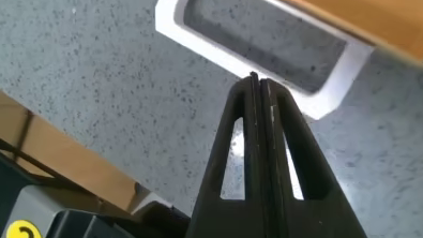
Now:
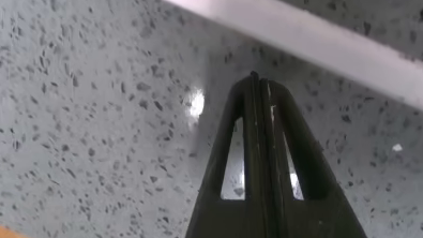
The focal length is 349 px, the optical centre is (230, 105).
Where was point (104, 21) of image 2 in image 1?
[171, 58]
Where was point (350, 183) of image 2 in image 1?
hidden
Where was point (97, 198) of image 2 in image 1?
[154, 147]
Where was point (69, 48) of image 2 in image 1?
[152, 69]
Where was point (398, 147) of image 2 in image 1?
hidden
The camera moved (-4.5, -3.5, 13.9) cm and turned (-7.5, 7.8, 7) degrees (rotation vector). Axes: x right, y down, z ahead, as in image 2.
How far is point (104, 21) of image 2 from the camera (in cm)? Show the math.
Match in image 1: (171, 58)
Lens distortion: small
Corrected for the turn = (171, 58) rotated by (7.5, -7.8, -7) degrees = (110, 19)
Disparity in x = 110 - 104 = 6 px, too small to triangulate
Depth: about 13.4 cm
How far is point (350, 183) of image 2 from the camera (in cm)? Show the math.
Match in image 1: hidden, so can't triangulate
Depth: about 13.4 cm
